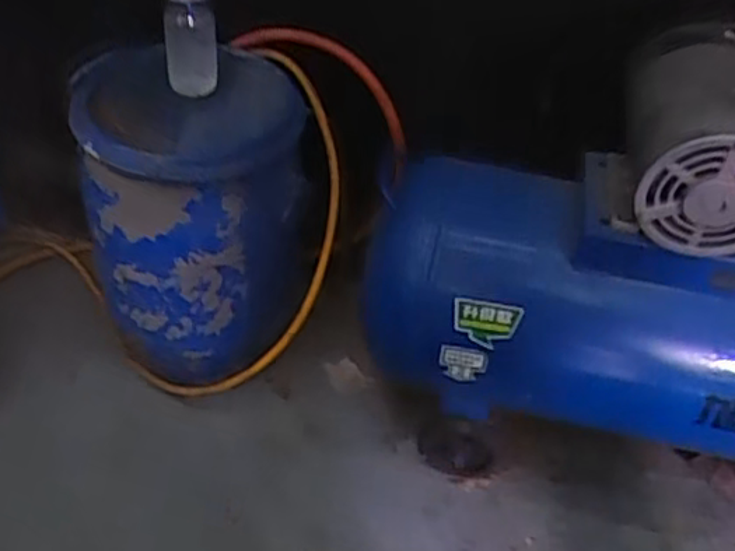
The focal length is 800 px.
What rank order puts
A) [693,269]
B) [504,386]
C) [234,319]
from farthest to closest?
1. [234,319]
2. [504,386]
3. [693,269]

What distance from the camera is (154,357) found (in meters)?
1.62

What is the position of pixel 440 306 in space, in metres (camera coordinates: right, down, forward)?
(0.132, 0.057, 1.471)

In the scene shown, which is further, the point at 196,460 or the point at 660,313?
the point at 196,460

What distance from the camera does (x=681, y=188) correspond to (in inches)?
41.46

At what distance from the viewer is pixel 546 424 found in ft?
5.12

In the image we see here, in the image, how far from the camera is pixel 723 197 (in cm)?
105.3

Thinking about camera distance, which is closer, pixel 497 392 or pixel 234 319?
pixel 497 392

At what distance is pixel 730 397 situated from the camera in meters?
1.21

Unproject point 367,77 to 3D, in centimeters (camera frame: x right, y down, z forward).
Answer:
(-0.1, -43.9, 178.4)

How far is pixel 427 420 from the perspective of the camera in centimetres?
153.1

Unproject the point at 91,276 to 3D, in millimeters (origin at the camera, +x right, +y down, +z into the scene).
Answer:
(-639, 2, 1835)

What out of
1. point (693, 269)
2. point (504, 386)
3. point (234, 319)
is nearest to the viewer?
point (693, 269)

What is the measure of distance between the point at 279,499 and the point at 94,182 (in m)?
0.65

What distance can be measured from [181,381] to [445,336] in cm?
53.2

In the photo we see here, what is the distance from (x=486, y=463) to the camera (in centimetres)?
148.8

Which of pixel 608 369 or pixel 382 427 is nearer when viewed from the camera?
pixel 608 369

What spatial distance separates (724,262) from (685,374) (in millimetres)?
209

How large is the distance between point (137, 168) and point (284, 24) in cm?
62.5

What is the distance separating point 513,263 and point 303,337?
0.54 m

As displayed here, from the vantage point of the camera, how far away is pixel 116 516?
1.42 metres

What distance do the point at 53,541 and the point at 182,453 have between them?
271 mm

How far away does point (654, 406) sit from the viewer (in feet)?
4.16
